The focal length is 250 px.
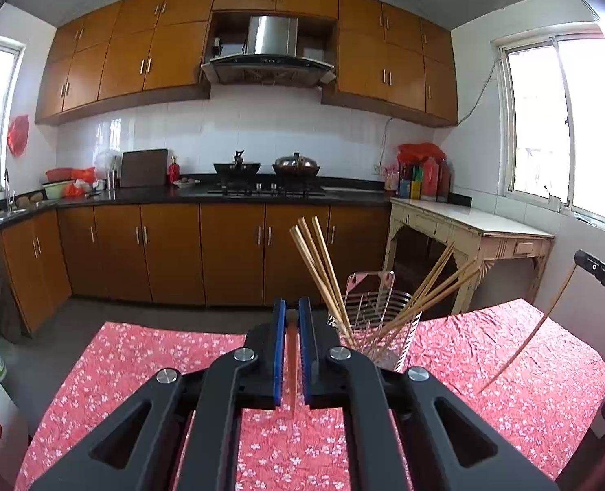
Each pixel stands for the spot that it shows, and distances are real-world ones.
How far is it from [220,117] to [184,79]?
468mm

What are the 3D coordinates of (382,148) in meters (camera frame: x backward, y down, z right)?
(-1.935, -0.812, 0.679)

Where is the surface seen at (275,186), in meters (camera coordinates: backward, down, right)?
(-1.536, -0.366, -0.168)

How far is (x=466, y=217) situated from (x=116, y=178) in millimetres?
2336

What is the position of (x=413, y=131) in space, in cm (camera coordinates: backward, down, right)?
(-193.6, -101.5, 100.5)

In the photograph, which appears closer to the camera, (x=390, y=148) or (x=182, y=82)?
(x=182, y=82)

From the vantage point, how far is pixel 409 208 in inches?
49.37

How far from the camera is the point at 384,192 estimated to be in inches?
76.11

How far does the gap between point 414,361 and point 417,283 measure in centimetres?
90.0

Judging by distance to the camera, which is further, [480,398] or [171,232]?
[171,232]

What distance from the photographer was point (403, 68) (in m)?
1.402

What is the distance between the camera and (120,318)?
1.219 metres

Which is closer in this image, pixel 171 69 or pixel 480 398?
pixel 480 398

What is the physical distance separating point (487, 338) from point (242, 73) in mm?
1834

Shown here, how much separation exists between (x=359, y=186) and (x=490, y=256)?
133.5 centimetres

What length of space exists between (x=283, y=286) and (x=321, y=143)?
1120 millimetres

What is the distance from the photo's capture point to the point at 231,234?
1.368 metres

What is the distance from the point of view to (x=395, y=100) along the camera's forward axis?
1.473 meters

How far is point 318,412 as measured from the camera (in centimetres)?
29.2

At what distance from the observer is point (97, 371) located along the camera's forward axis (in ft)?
0.872

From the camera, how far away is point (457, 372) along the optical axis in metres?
0.353

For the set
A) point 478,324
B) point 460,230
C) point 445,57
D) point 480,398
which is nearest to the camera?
point 480,398

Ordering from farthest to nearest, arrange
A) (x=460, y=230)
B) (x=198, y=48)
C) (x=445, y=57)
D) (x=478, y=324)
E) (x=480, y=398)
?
(x=445, y=57) > (x=198, y=48) > (x=460, y=230) > (x=478, y=324) > (x=480, y=398)
